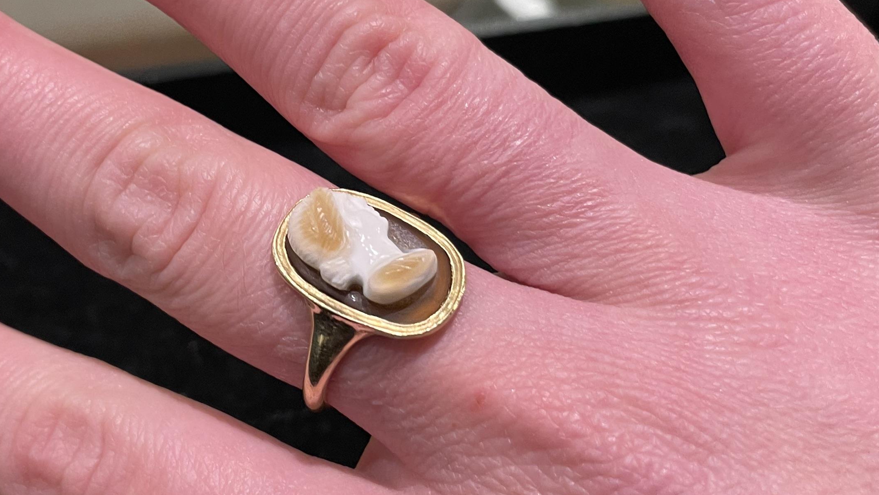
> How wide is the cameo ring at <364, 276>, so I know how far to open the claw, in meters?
0.018 meters
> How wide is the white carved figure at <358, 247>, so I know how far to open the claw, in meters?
0.009 meters
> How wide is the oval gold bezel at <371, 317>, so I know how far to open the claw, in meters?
0.013 meters
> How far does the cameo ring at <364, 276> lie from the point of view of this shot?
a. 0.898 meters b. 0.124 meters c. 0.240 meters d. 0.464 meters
b. 0.124 meters
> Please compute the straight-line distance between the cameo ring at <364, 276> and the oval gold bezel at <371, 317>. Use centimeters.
0.4 centimeters
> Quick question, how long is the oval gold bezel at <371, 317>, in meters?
0.019 meters
